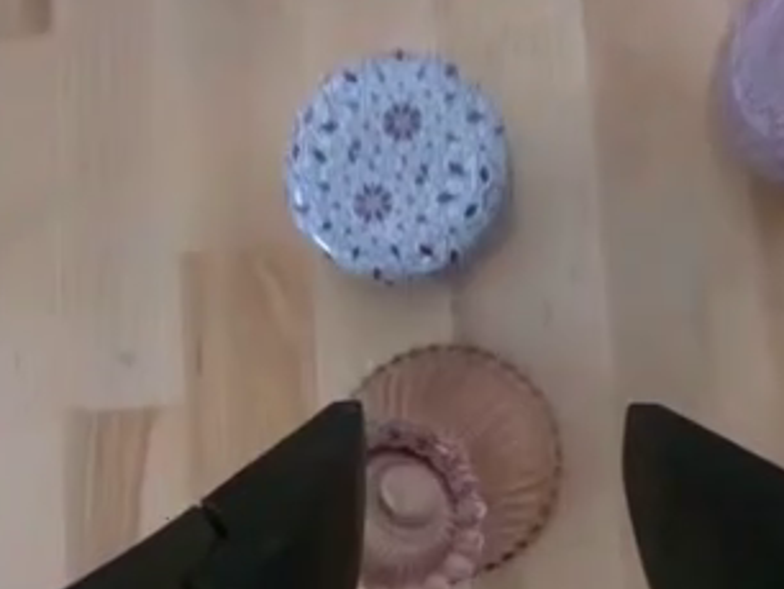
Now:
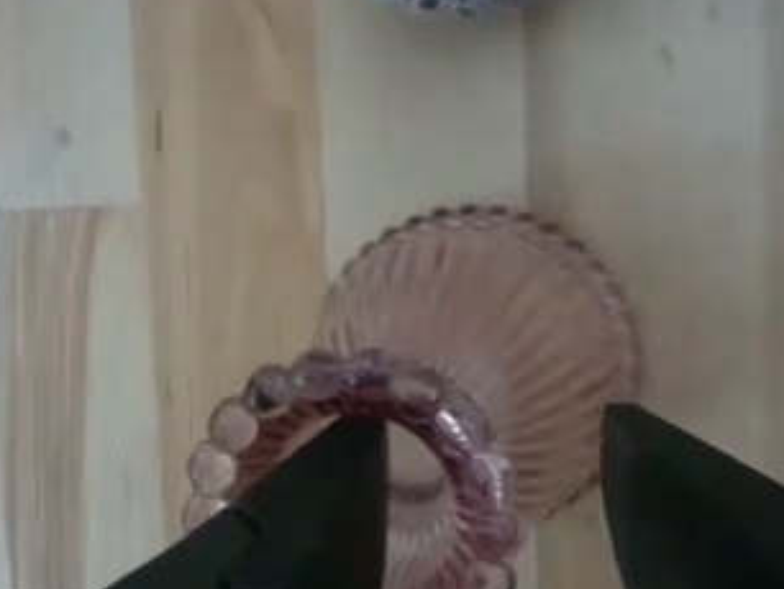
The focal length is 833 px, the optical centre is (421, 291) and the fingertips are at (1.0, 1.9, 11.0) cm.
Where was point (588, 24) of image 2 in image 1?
[494, 288]
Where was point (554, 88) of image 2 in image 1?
[474, 331]
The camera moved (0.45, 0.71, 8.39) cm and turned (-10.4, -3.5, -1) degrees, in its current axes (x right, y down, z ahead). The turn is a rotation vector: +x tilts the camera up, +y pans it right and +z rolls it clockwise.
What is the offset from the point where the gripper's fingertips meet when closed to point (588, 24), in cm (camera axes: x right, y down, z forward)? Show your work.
Match in image 1: (494, 288)
Lens distortion: small
Without the rotation = (494, 288) rotated by (10.4, 3.5, 1) degrees = (549, 136)
Disparity in y = 136 - 24 = 112 px
Pixels from centre = 136 - 291 = -155 px
Depth = (focal length * move down - pixels from centre * move ahead) / disparity = (833 * 0.71 - (-155) * 8.39) / 112 = (591.43 - (-1300.45)) / 112 = 1891.88 / 112 = 16.9 cm
Right of the camera = (x - centre x) * depth / focal length = (588 - 421) * 16.9 / 833 = 3.4 cm
Down from the camera = (y - centre y) * depth / focal length = (24 - 291) * 16.9 / 833 = -5.4 cm
From the fingertips = (right, down, depth) - fingertips = (3.4, -5.4, 16.9) - (1.0, 1.9, 11.0) = (2.4, -7.3, 5.9) cm
Would the fingertips close on that exact spot? no
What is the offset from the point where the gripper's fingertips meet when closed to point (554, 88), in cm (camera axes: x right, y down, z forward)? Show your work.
Match in image 1: (474, 331)
Lens distortion: small
Without the rotation = (474, 331) rotated by (10.4, 3.5, 1) degrees = (527, 180)
Disparity in y = 180 - 88 = 92 px
Pixels from centre = 180 - 291 = -111 px
Depth = (focal length * move down - pixels from centre * move ahead) / disparity = (833 * 0.71 - (-111) * 8.39) / 92 = (591.43 - (-931.29)) / 92 = 1522.72 / 92 = 16.6 cm
Right of the camera = (x - centre x) * depth / focal length = (554 - 421) * 16.6 / 833 = 2.7 cm
Down from the camera = (y - centre y) * depth / focal length = (88 - 291) * 16.6 / 833 = -4.0 cm
From the fingertips = (right, down, depth) - fingertips = (2.7, -4.0, 16.6) - (1.0, 1.9, 11.0) = (1.7, -5.9, 5.6) cm
Would the fingertips close on that exact spot? no
